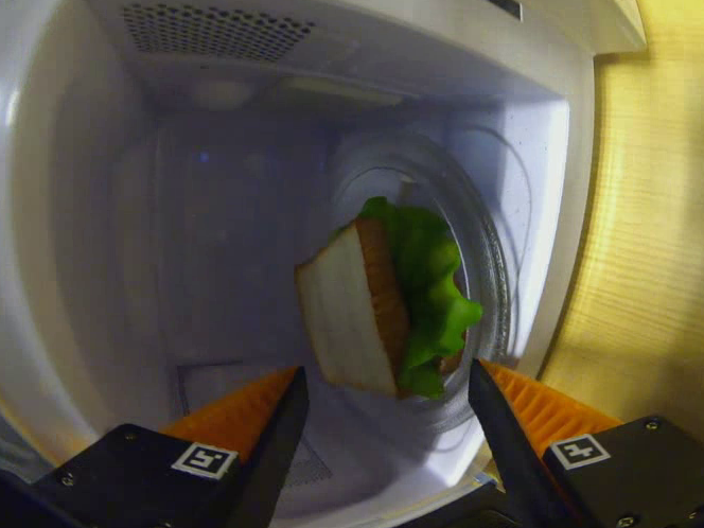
What's the straight distance from the spot at (580,374) over to the spot at (296,376)? [centimetres] -> 15.6 cm
Estimate the distance from the camera to the spot at (594,213). [centimetres] -> 14.3 cm
From this vantage point, how far off is the spot at (583,178)? [centimetres] -> 12.6 cm
From where this photo was taken, how far away is the spot at (559,285)? [centimetres] -> 14.2 cm
I need the actual distance from the spot at (619,351) to the spot at (559,285), not the on-screen one. [centimetres] -> 6.1 cm
When you look at this picture and think about how far things are from the camera, which would you say is nearer, the spot at (619,351) or the spot at (580,374)? -> The spot at (619,351)
